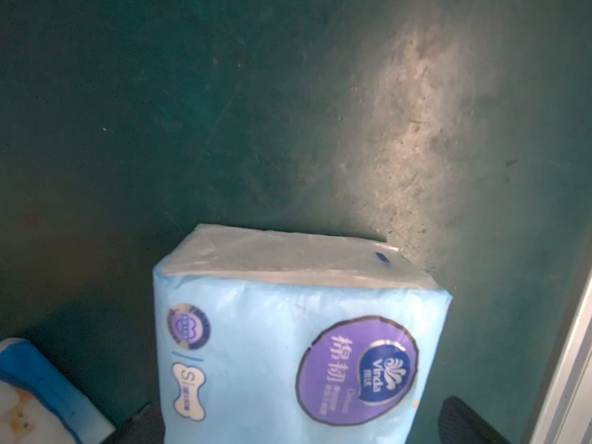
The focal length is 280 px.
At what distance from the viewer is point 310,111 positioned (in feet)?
0.420

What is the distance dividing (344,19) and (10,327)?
22.0cm

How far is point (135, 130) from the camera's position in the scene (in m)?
0.127

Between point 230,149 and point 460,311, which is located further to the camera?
point 460,311

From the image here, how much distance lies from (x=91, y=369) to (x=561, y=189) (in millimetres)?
275

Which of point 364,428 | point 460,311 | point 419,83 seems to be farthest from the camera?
point 460,311

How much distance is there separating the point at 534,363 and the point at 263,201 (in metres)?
0.203

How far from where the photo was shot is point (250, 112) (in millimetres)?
127

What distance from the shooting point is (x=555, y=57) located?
0.127 metres

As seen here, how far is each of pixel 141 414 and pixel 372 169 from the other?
126 millimetres

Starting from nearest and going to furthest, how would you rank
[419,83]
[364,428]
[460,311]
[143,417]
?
[143,417], [364,428], [419,83], [460,311]

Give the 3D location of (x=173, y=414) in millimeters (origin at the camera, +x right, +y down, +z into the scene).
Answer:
(-44, 65, 97)

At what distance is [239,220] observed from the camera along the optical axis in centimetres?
13.9

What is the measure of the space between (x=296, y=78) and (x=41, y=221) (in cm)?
13.6

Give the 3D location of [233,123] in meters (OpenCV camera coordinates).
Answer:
(-0.028, -0.041, 0.128)

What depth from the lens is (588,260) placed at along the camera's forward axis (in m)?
0.157

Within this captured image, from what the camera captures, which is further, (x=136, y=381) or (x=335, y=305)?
(x=136, y=381)

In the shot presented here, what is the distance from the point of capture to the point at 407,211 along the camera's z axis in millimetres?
143

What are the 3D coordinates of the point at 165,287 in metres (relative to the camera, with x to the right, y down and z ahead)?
(-0.041, 0.019, 0.087)

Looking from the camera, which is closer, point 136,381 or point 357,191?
point 357,191

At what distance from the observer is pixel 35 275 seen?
14.2 cm

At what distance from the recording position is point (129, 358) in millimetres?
159

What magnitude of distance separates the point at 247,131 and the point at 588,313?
0.745 feet
